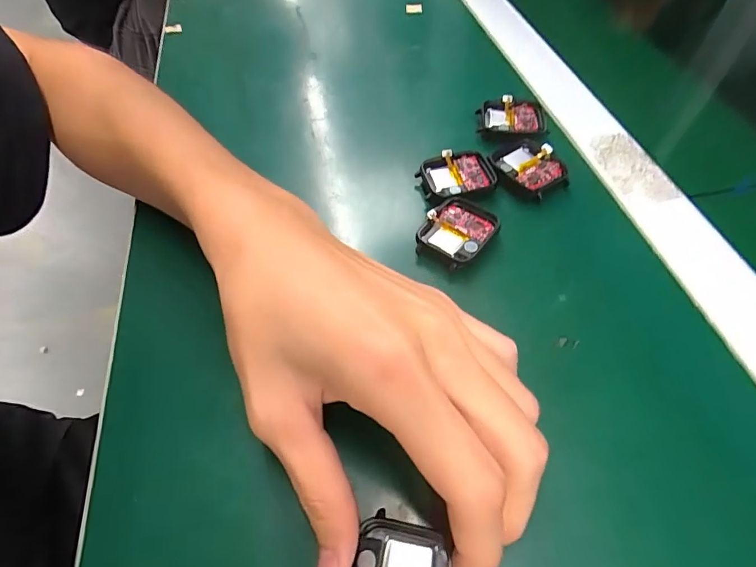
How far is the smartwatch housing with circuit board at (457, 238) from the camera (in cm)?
24.3
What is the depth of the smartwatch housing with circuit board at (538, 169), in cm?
27.0
